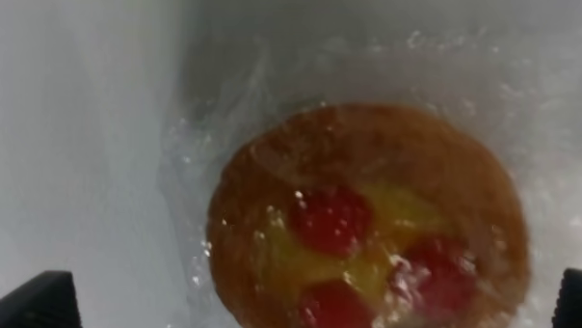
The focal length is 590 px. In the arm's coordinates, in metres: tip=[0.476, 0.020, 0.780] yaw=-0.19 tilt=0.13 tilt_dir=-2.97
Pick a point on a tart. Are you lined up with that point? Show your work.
Tart: pixel (371, 245)
Where the gripper would land: (324, 287)
Gap right in the image ~ 0.009 m
Gap up in the image ~ 0.011 m
Image right, in the arm's axes = (cos(yaw), sin(yaw)) = (cos(-0.19), sin(-0.19)) = (0.982, -0.189)
Image up, in the arm's axes = (-sin(yaw), cos(yaw)) = (0.189, 0.982)
Move = gap right * image right + gap up * image up = 0.009 * (0.982, -0.189) + 0.011 * (0.189, 0.982) = (0.011, 0.009) m
Goal = tip + move = (0.476, 0.020) + (0.011, 0.009) = (0.487, 0.029) m
Length of the move = sqrt(0.011**2 + 0.009**2) = 0.014 m
Lined up (within 0.02 m)? 0.014 < 0.02, so yes
